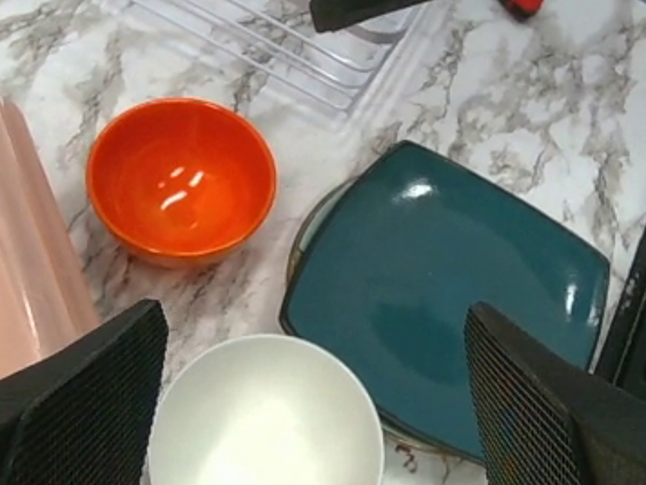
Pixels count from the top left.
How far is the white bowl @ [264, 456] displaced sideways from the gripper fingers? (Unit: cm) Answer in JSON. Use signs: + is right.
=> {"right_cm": -4.0}
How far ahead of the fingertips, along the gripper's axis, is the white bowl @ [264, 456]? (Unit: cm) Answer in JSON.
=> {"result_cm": 7.9}
